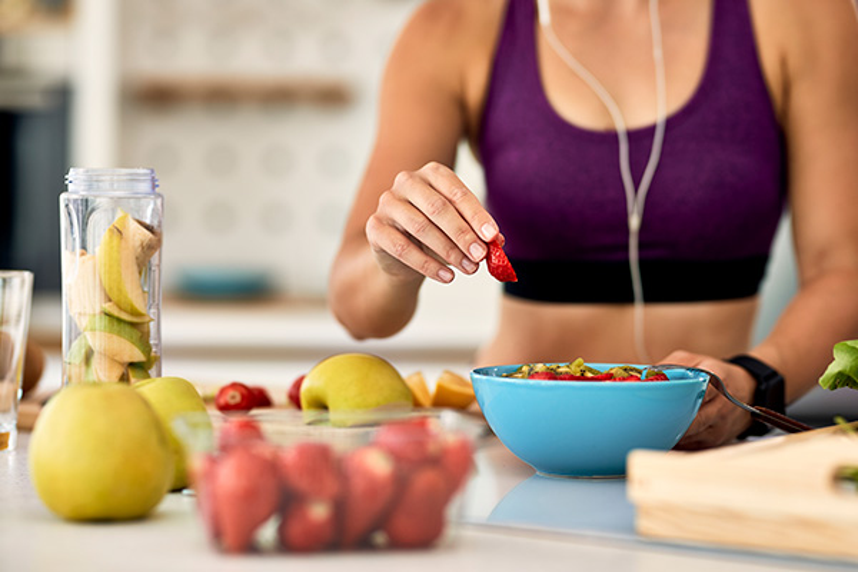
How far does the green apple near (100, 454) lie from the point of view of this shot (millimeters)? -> Approx. 935 mm.
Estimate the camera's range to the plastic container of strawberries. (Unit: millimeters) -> Approx. 861 mm.
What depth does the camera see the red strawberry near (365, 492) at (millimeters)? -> Approx. 866 mm.
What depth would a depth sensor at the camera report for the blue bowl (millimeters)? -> Approx. 1057 mm.
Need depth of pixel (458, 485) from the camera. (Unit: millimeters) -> Approx. 891 mm.
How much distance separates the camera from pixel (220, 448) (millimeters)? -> Approx. 873 mm.
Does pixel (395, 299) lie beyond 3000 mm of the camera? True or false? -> False.
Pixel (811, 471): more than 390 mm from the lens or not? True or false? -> True.
